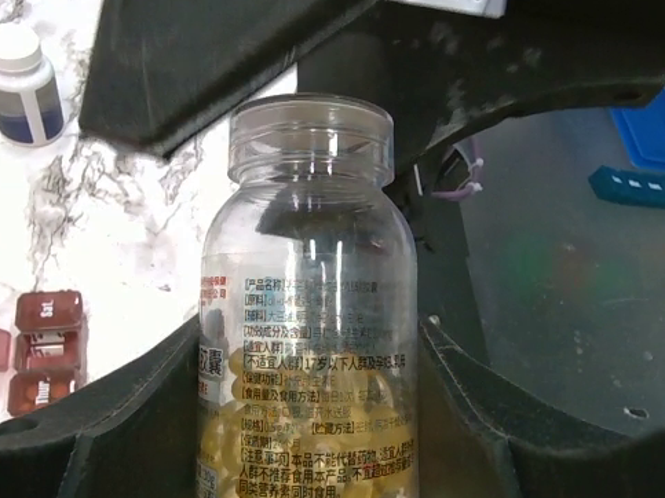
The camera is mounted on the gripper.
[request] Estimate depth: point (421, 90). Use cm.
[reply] approximately 15.2 centimetres
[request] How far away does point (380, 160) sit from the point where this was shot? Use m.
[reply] approximately 0.118 metres
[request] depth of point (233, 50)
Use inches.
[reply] approximately 2.8 inches
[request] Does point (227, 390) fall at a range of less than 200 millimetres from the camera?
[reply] yes
